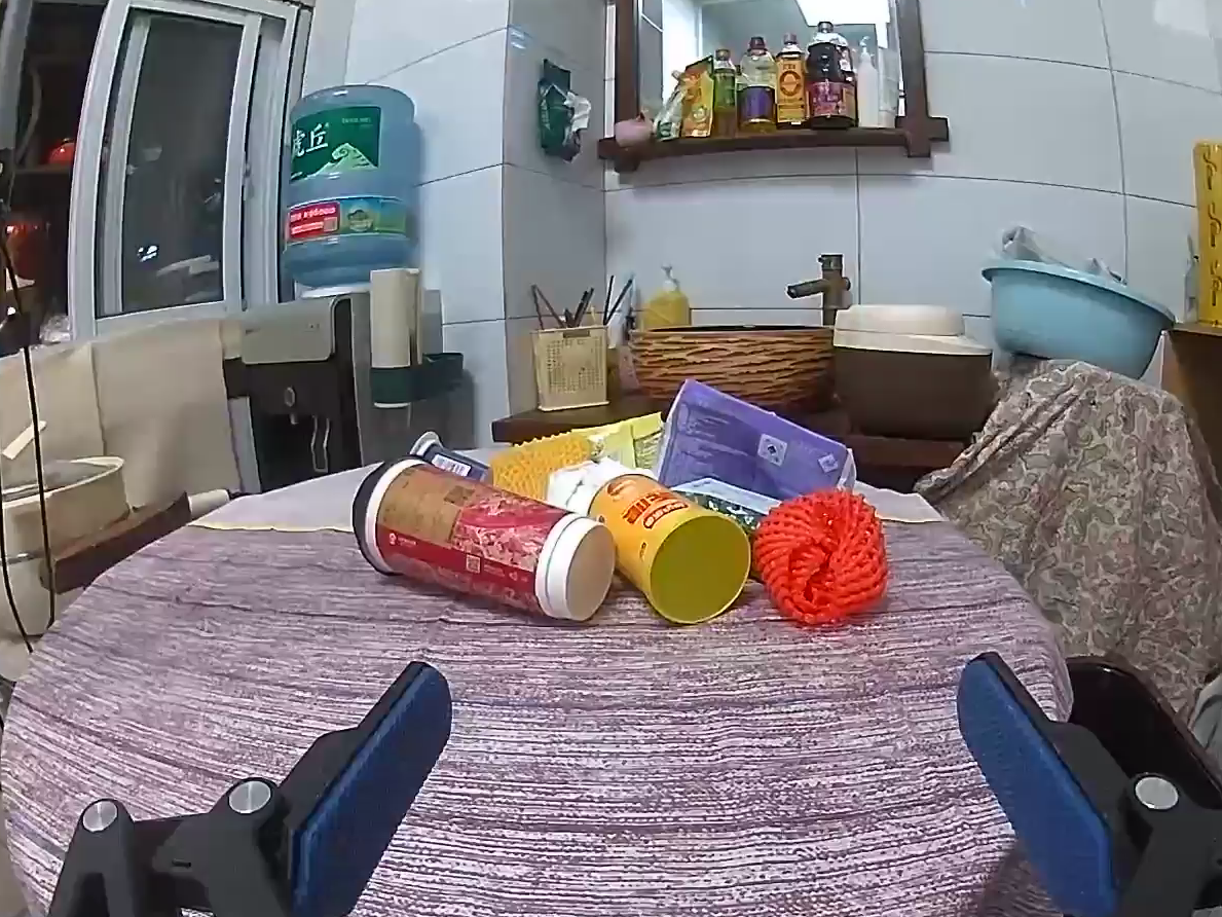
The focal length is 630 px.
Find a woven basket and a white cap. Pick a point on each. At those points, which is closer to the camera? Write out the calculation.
Woven basket: pixel (734, 365), depth ≈ 97.2 cm
White cap: pixel (576, 569), depth ≈ 35.6 cm
Compare the depths: 35.6 < 97.2
Answer: white cap
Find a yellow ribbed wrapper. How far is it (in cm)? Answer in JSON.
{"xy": [539, 468], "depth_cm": 58.6}
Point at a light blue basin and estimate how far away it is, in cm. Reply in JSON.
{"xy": [1078, 319], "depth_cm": 81.5}
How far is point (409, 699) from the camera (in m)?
0.094
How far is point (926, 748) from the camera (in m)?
0.257
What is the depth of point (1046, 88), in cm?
101.4
